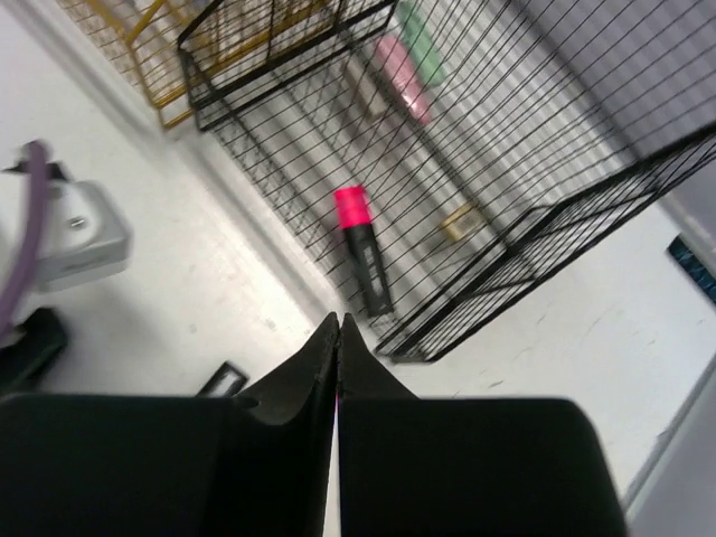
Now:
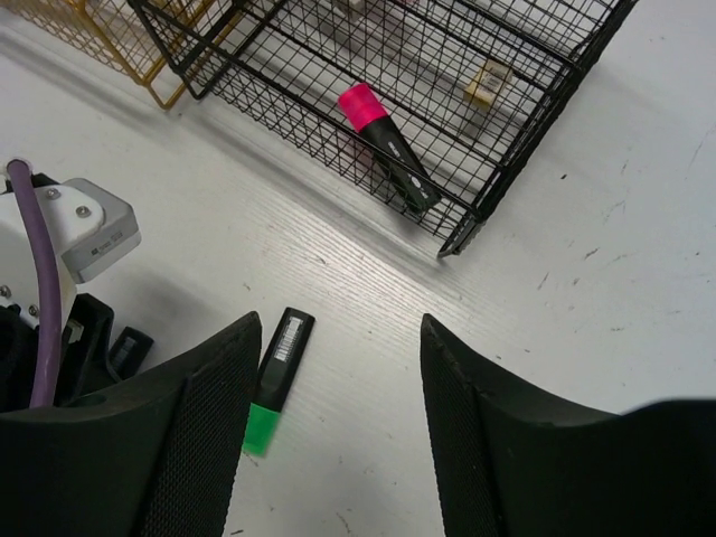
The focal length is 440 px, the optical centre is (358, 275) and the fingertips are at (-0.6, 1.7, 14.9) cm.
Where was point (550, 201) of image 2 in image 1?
[479, 330]
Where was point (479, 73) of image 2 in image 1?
[457, 211]
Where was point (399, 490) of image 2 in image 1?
out of view
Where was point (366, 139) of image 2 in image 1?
[345, 236]
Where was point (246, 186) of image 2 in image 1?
[220, 230]
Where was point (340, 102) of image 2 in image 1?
[333, 194]
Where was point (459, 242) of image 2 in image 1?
[396, 347]
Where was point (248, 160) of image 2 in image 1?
[229, 206]
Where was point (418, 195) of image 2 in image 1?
[376, 302]
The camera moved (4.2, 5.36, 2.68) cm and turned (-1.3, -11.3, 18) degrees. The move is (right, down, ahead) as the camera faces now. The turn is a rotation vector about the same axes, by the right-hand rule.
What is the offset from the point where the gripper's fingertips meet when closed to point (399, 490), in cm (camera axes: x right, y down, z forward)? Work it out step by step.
In image 1: out of view, so can't triangulate
Estimated depth: about 30.8 cm
Right of the camera: about 2.9 cm
Down from the camera: about 15.2 cm
From the fingertips = (right, down, depth) - fingertips = (2.9, 15.2, 30.8) - (-0.6, 1.7, 14.9) = (3.5, 13.5, 15.9) cm
Between the fingers? no
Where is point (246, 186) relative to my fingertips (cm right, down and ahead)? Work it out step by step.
In image 1: (220, 230)
Lens distortion: small
Corrected for the turn = (220, 230) rotated by (1.3, 11.3, -18) degrees = (301, 252)
Parallax in y = 252 - 186 = 66 px
Pixels from centre = 252 - 275 = -23 px
Depth = (focal length * move down - pixels from centre * move ahead) / parallax = (440 * 5.36 - (-23) * 2.68) / 66 = (2358.4 - (-61.64)) / 66 = 2420.04 / 66 = 36.7 cm
Right of the camera = (x - centre x) * depth / focal length = (246 - 358) * 36.7 / 440 = -9.3 cm
Down from the camera = (y - centre y) * depth / focal length = (186 - 275) * 36.7 / 440 = -7.4 cm
From the fingertips = (right, down, depth) - fingertips = (-9.3, -7.4, 36.7) - (-0.6, 1.7, 14.9) = (-8.7, -9.1, 21.8) cm
Between the fingers? no
